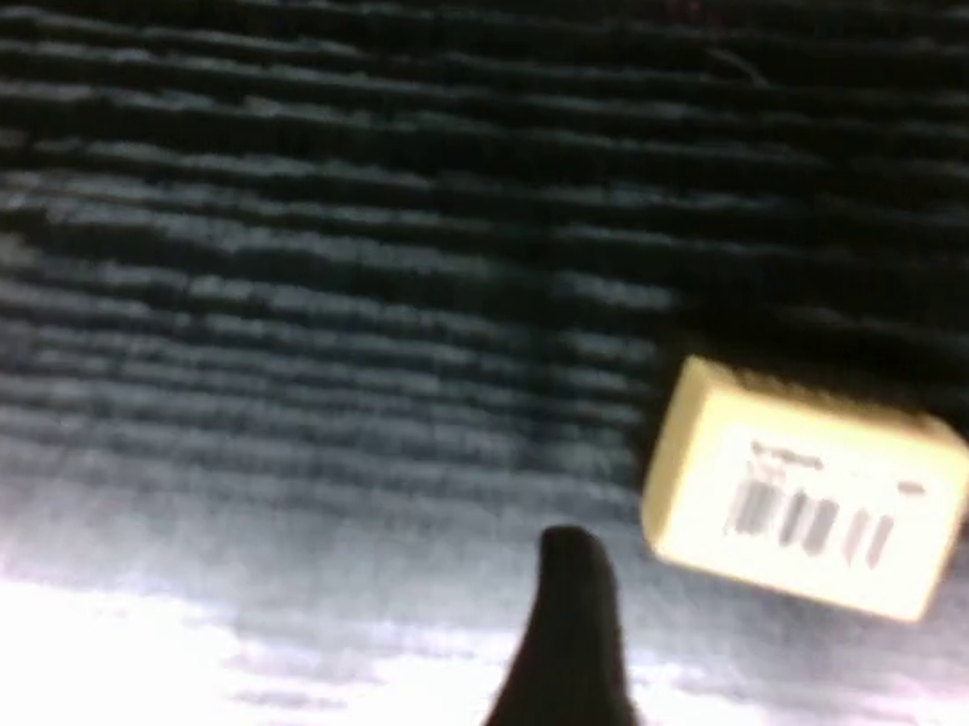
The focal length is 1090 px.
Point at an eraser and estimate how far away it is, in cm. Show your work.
Location: (813, 486)
Opposite edges: (782, 591), (834, 397)
Size in pixels = √((834 − 782)² + (591 − 397)²) = 201 px
Physical size ≈ 2.5 cm
Distance from the camera = focal length × physical size / size in pixels = 1090 × 2.5 / 201 = 13.6 cm
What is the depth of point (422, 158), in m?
0.137
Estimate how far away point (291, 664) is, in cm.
16.0
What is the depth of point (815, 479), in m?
0.133
